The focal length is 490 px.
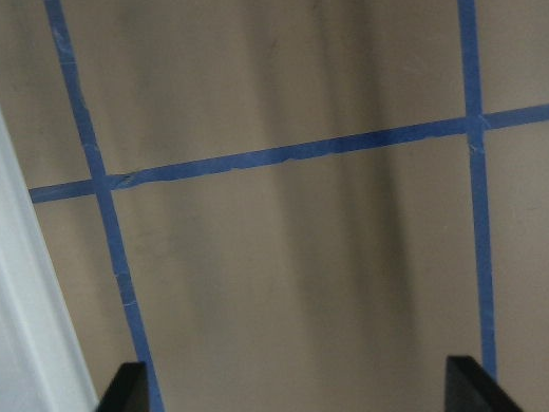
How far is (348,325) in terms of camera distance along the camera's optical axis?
0.342 metres

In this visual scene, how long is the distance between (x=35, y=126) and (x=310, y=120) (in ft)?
0.562

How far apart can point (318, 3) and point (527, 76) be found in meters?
0.133

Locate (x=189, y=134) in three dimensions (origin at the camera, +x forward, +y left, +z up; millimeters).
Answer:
(303, 53, 44)

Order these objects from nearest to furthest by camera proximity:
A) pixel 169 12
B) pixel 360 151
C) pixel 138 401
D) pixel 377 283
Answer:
pixel 138 401, pixel 169 12, pixel 360 151, pixel 377 283

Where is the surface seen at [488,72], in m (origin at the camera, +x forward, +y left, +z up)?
(0.296, -0.128, 0.080)

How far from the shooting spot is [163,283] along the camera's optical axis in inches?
13.02

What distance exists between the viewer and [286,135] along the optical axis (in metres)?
0.305

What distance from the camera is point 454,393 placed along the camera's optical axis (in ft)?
0.465

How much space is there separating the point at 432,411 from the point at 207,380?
0.537ft

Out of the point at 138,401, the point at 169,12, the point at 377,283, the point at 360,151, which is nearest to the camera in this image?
the point at 138,401

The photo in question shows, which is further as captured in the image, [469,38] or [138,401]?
[469,38]

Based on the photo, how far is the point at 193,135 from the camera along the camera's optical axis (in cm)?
30.4

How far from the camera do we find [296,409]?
0.361m

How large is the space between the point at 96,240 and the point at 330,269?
15.7cm

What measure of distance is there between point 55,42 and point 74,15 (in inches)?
0.79

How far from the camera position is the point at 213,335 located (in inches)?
13.49

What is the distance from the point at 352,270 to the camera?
0.331 m

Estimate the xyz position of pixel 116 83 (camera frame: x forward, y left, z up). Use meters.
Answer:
(0.294, 0.096, 0.074)

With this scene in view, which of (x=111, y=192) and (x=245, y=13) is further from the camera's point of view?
(x=111, y=192)

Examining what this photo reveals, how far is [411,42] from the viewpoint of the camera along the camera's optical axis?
0.291 metres

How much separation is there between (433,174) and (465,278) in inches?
2.98

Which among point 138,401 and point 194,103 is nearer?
point 138,401
